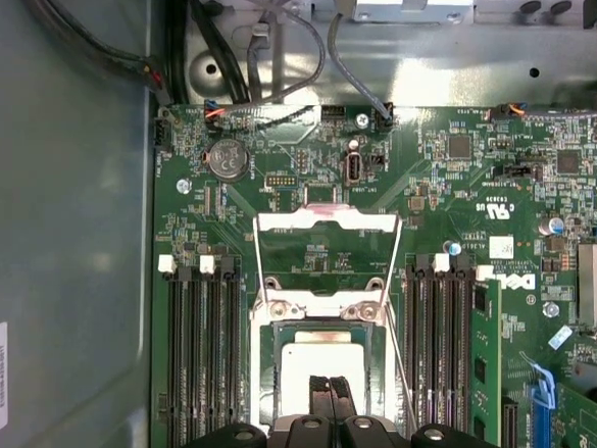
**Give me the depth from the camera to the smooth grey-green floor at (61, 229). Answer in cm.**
about 14.1cm

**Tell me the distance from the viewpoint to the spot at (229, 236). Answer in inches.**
about 8.5in

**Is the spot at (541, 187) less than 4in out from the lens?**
nope

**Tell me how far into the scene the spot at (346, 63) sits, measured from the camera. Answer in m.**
about 0.229m

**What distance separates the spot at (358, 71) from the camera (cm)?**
about 22.9cm

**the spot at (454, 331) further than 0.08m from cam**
yep

